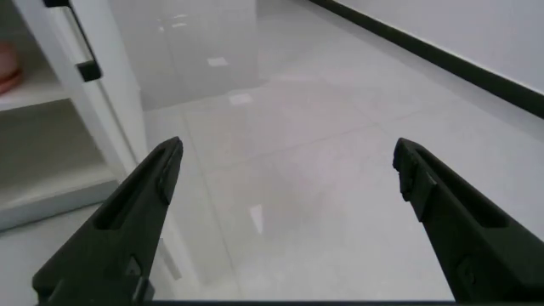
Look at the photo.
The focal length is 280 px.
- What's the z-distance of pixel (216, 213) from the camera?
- 85.5 centimeters
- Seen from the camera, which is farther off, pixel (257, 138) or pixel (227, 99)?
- pixel (227, 99)
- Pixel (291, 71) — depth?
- 148.4 centimeters
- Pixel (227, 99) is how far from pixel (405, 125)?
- 79.2 centimeters
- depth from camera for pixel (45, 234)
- 81.6 centimeters
